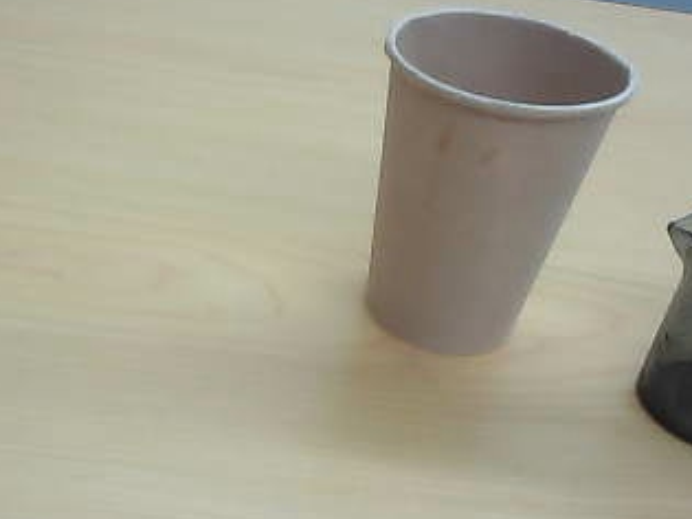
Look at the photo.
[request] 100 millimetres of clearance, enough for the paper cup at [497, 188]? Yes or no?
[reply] yes
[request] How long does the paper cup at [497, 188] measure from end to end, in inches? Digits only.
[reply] 4.3
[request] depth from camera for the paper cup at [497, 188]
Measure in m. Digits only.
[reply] 0.290
